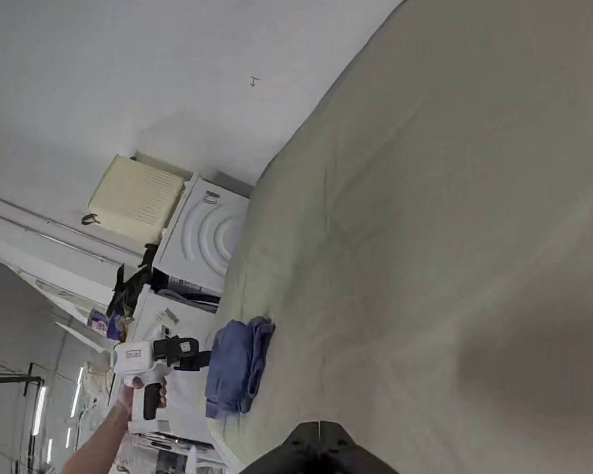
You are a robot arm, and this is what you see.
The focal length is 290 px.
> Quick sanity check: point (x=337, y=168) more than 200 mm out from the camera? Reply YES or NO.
YES
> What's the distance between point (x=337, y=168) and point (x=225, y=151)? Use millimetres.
Between point (x=337, y=168) and point (x=225, y=151), the distance is 1154 mm.
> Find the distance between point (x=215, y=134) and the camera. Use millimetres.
The depth at point (x=215, y=134) is 1402 mm.
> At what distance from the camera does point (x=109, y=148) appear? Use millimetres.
The estimated depth of point (x=109, y=148) from the camera is 1577 mm.
